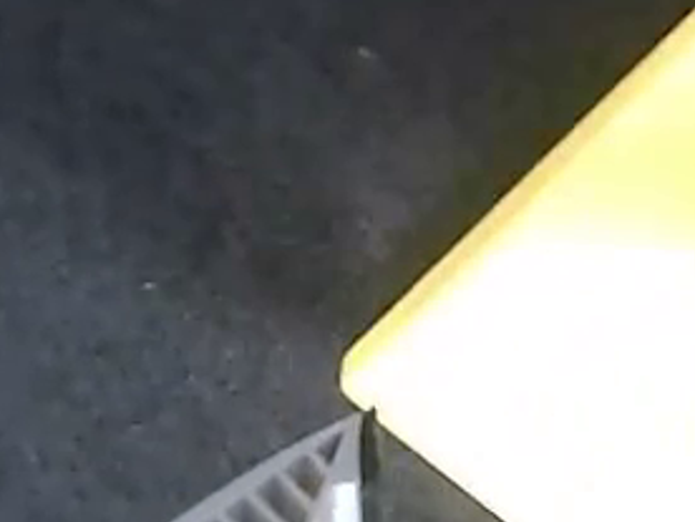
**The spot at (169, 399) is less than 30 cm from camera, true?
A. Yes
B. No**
A.

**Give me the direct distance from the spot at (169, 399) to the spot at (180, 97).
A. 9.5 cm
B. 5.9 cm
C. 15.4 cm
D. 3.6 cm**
D.

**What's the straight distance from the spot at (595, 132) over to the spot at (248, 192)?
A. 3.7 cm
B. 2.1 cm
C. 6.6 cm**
A.

